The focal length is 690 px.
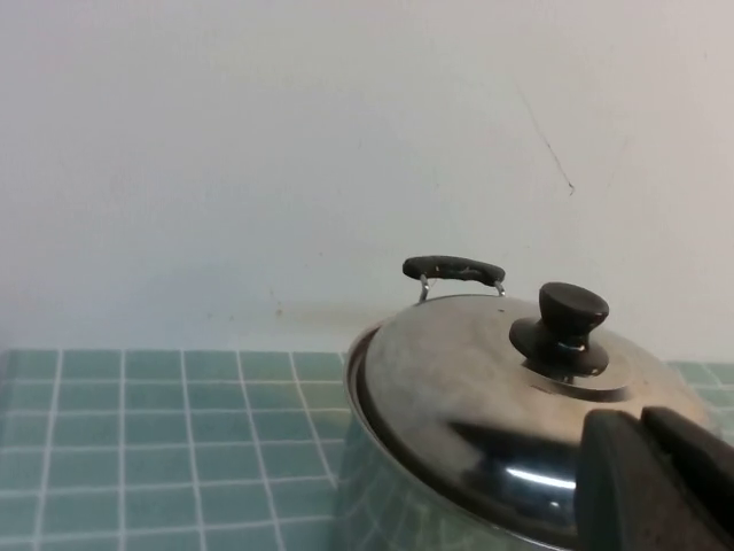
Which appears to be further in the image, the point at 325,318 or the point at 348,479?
the point at 325,318

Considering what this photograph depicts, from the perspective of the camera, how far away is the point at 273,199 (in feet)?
1.919

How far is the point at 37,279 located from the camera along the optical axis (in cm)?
56.3

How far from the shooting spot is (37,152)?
516 mm

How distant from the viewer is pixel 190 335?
627 mm

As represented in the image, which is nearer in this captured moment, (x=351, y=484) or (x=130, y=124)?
(x=351, y=484)

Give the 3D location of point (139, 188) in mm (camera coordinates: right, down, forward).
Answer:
(-176, -76, 550)

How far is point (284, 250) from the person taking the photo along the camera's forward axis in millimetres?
611

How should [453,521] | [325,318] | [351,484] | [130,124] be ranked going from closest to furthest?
[453,521] < [351,484] < [130,124] < [325,318]

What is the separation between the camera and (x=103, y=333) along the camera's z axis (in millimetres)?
602

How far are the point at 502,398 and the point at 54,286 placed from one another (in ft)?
1.293

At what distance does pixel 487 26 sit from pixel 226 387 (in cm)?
36.7

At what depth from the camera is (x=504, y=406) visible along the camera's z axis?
346 mm

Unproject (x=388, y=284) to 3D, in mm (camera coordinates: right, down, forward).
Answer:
(25, -1, 661)

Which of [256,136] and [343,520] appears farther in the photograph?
[256,136]

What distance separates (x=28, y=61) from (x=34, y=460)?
276mm

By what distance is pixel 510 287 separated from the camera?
70.6 cm

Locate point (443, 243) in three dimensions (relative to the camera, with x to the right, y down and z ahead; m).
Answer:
(0.076, -0.039, 0.655)

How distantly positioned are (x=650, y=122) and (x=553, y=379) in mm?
395

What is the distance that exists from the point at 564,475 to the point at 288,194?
349 millimetres

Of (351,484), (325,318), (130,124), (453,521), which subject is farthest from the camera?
(325,318)

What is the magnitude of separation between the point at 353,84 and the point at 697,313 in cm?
50.3

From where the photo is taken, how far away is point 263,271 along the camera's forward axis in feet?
2.021
